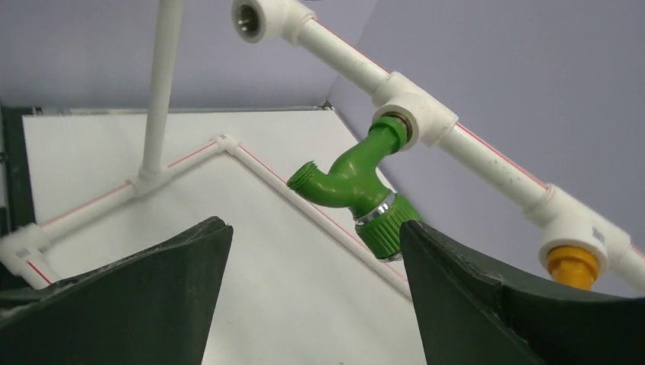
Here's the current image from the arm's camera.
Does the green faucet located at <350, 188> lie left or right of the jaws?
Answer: right
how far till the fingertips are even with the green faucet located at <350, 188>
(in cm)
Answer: around 3.8 cm
